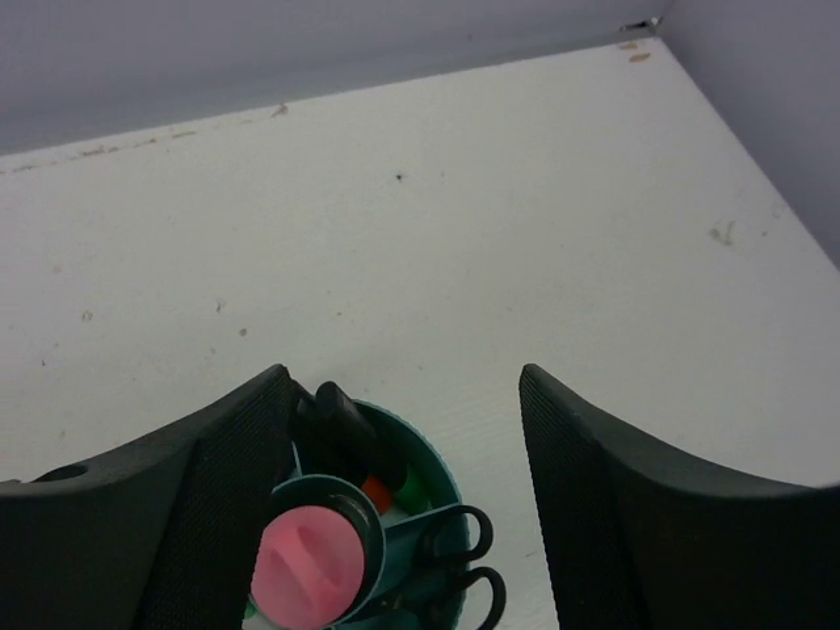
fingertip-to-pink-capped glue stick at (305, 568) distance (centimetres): 7.7
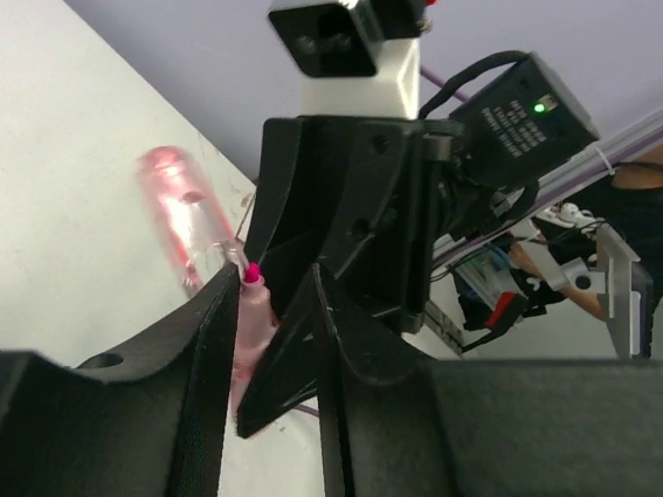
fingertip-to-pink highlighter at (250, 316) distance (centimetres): 1.9
